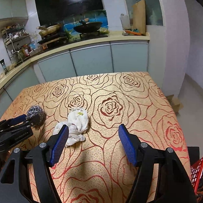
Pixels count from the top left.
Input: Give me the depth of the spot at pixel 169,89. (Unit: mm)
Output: 760 mm
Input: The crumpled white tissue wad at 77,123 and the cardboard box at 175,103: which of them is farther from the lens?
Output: The cardboard box
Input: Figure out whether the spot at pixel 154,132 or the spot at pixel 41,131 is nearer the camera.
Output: The spot at pixel 154,132
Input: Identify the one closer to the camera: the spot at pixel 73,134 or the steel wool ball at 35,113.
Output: The spot at pixel 73,134
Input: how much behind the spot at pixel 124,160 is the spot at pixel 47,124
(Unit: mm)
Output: 77 mm
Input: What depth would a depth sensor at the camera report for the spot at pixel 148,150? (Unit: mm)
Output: 68 mm
